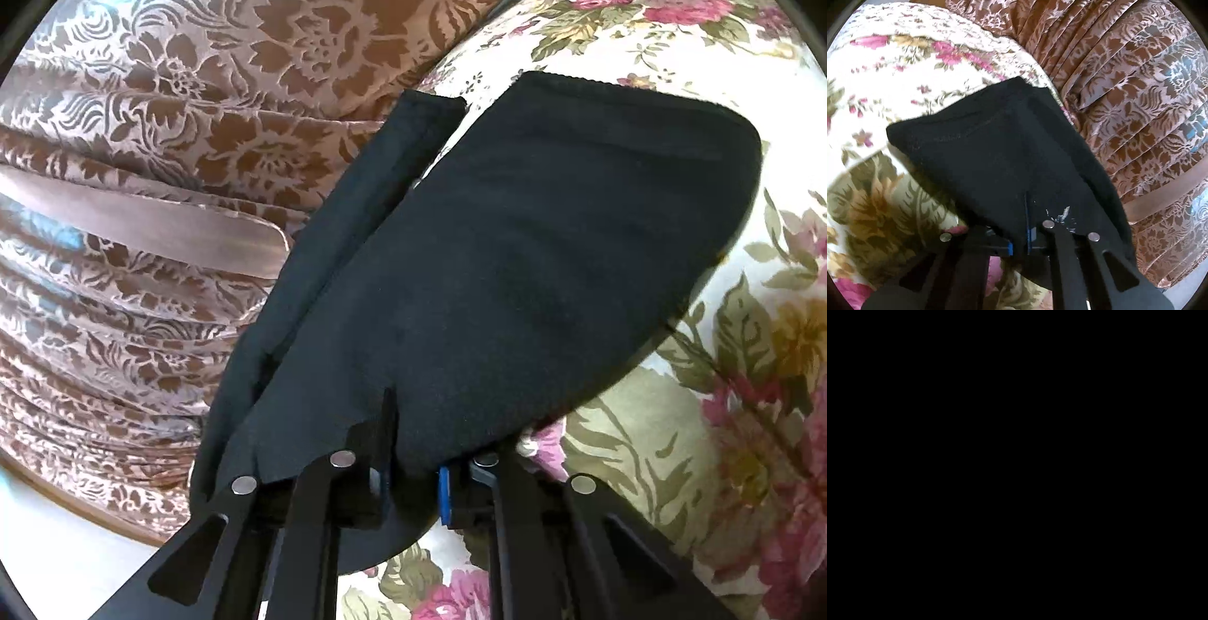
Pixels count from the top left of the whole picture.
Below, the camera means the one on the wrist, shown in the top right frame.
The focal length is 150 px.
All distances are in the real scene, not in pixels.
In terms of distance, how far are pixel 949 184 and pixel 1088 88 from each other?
16.82 inches

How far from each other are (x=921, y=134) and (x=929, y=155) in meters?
0.017

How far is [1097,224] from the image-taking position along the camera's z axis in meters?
0.199

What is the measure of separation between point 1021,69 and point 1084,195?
31.7 centimetres

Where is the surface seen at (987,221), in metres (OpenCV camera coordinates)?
(-0.020, 0.044, 0.088)

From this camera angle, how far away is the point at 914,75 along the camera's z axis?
0.105 m

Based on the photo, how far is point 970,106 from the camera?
0.140 metres

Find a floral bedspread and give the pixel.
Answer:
(898,78)

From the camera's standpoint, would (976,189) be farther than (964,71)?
No

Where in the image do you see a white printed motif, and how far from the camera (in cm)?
[1062, 216], 15.0 cm

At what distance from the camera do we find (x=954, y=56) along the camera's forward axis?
0.168 meters

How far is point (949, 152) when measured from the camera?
0.096m

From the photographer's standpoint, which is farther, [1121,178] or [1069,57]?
[1121,178]

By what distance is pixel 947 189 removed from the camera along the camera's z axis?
85mm

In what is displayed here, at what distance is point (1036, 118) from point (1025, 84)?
0.075m

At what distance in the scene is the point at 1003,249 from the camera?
65mm

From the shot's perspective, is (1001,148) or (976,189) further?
(1001,148)

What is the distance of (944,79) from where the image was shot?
13.8cm

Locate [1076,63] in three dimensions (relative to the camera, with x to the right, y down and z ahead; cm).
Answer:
(16.9, -26.3, 33.6)

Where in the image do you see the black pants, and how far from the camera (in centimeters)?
[1008,157], 13.6 centimeters
